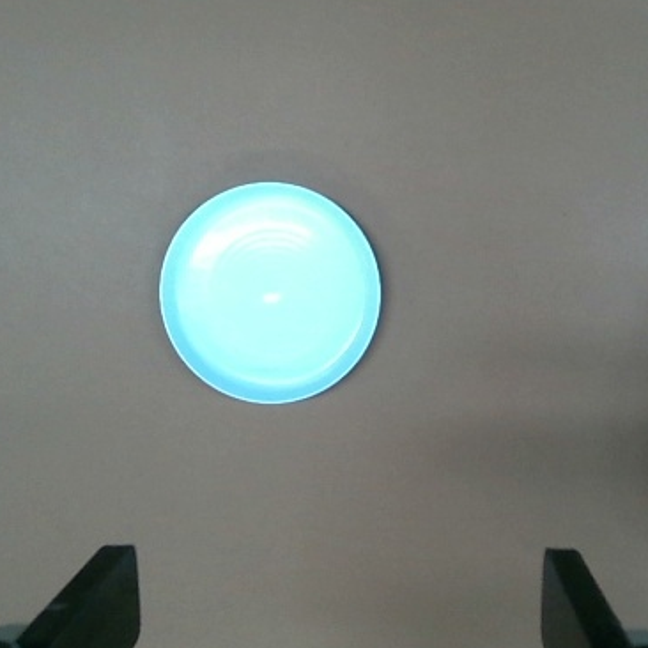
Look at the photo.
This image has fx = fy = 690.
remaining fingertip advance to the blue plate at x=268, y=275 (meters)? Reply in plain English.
Only counting the approach direction, the blue plate at x=268, y=275 is forward of the fingertip plane by 0.430 m.
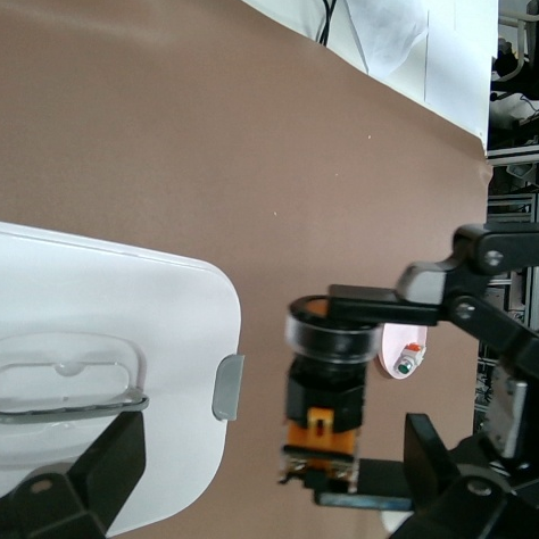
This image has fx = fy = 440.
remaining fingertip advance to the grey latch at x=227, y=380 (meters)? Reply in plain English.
Only counting the approach direction, the grey latch at x=227, y=380 is forward of the fingertip plane by 0.259 m.
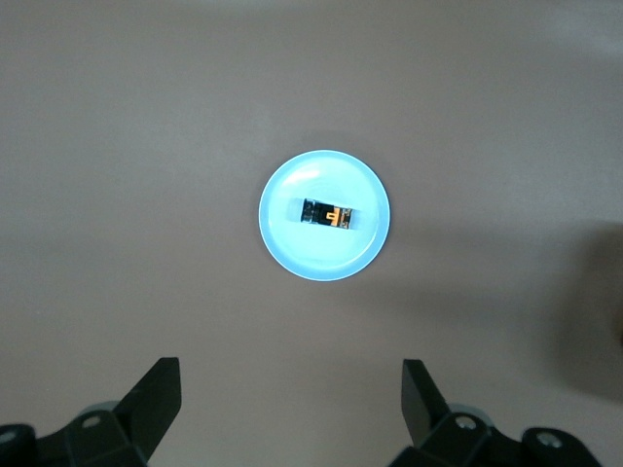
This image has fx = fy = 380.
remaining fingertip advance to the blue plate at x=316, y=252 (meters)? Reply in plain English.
Only counting the approach direction, the blue plate at x=316, y=252 is forward of the fingertip plane by 0.396 m.
